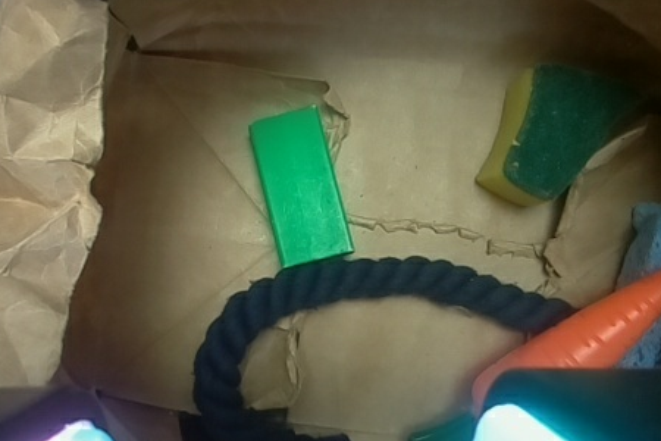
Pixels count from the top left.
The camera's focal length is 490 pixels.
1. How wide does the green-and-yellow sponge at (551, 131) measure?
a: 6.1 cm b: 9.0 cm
a
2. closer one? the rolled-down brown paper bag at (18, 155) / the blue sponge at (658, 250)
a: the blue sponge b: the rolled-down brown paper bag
b
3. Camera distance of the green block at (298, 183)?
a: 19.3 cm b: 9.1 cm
a
